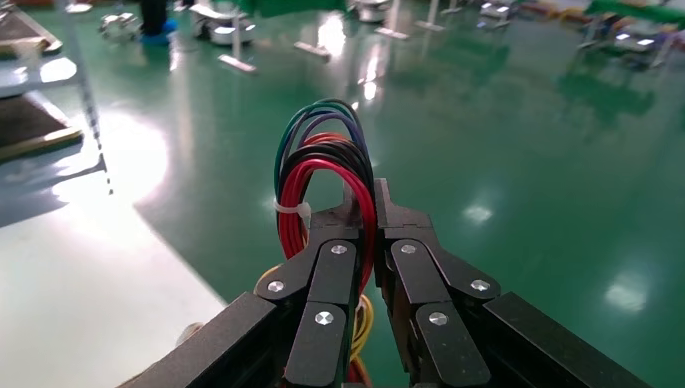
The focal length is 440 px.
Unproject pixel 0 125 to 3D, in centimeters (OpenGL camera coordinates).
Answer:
(-130.4, 26.1, -162.4)

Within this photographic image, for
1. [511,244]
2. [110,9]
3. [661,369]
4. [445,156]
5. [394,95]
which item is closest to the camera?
[661,369]

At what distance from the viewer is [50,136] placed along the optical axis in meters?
1.59

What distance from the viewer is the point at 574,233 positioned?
2.13 metres

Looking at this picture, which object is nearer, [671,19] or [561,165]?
[561,165]

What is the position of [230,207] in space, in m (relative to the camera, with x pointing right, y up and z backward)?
(-0.526, -0.063, -2.042)

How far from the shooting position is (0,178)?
4.874 feet

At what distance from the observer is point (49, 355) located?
27.09 inches

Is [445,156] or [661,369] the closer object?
[661,369]

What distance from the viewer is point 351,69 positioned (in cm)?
388.6

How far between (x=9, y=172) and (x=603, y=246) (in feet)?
8.13

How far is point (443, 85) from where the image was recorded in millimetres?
3726

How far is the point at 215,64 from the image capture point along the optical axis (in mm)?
3655

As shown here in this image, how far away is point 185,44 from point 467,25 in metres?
3.54

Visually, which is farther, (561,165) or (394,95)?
(394,95)

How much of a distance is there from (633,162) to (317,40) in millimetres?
3082

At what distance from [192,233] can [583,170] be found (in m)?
2.26

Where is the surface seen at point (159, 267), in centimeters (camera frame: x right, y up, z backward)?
(-36.4, -14.6, -86.2)

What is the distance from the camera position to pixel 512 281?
183.1 cm

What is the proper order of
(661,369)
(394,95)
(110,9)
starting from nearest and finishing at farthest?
(661,369)
(394,95)
(110,9)

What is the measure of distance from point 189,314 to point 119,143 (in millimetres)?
2019

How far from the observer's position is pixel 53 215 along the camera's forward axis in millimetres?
973

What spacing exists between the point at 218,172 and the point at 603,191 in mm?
2136
